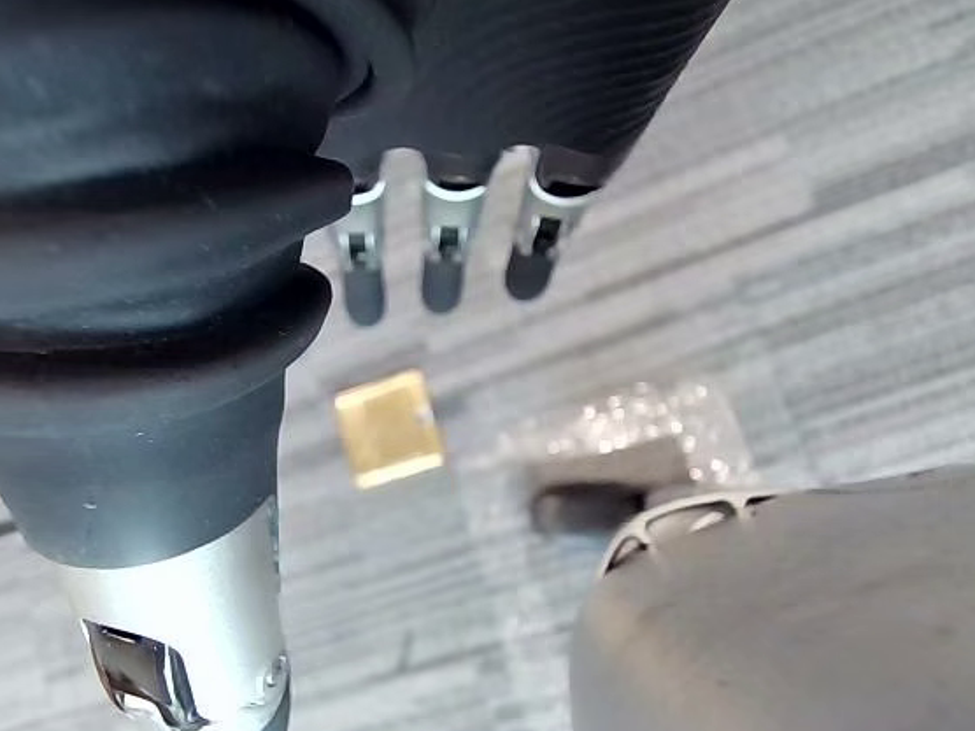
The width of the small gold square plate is 11.6 cm.
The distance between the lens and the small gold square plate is 62.2 cm.
